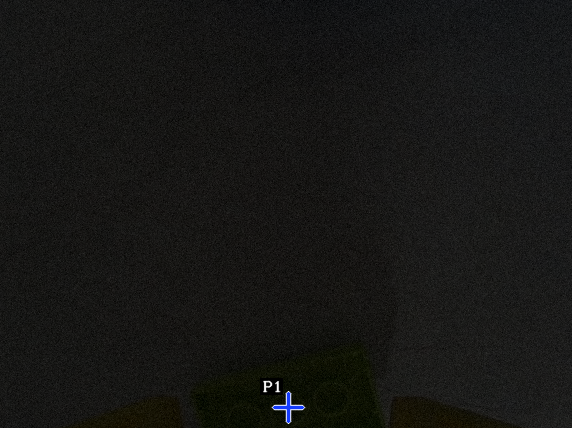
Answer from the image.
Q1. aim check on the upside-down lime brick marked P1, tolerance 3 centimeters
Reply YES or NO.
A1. NO

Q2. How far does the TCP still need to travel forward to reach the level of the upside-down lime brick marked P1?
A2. 7.5 centimeters

